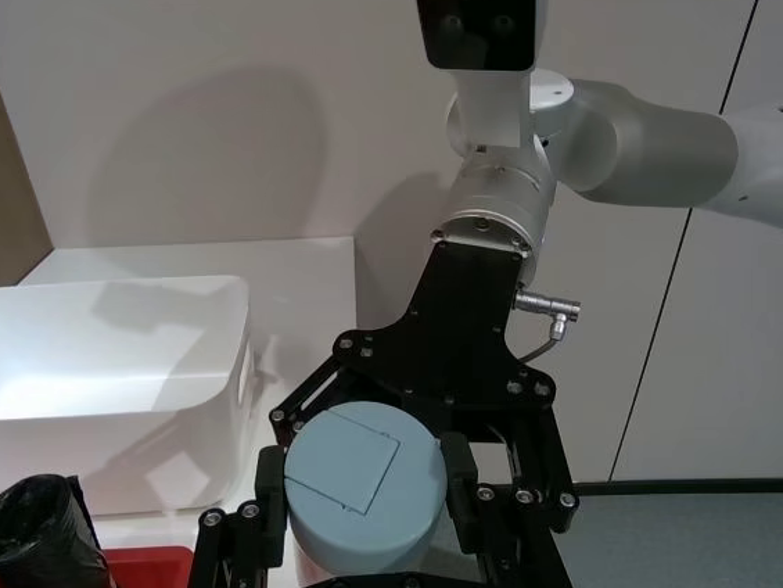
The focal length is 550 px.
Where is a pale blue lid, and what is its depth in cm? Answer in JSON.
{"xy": [365, 477], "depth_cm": 16.7}
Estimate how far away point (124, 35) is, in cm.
70.7
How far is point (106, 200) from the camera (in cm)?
81.9
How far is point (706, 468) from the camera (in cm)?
114.0
